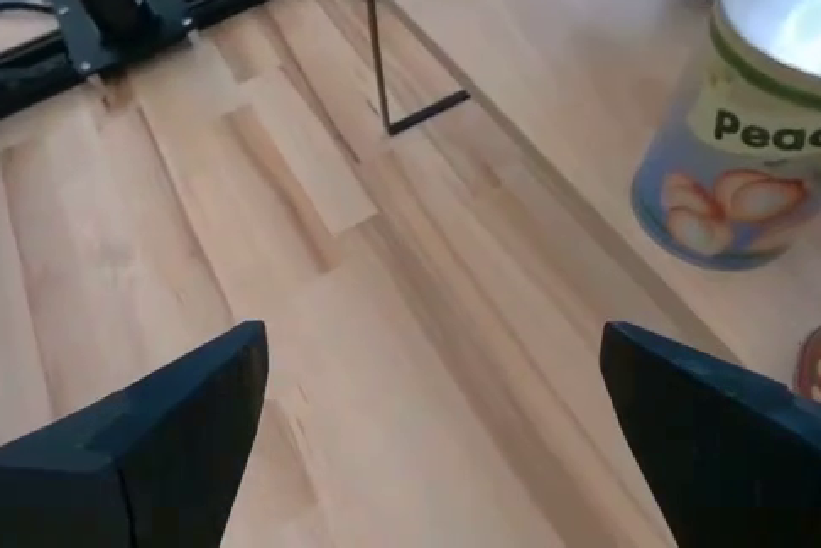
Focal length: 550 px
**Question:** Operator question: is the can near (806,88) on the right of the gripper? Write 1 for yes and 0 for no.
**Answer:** 1

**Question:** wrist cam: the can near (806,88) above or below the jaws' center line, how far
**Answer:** Up by 1.7 inches

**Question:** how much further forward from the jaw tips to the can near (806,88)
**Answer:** 2.3 inches

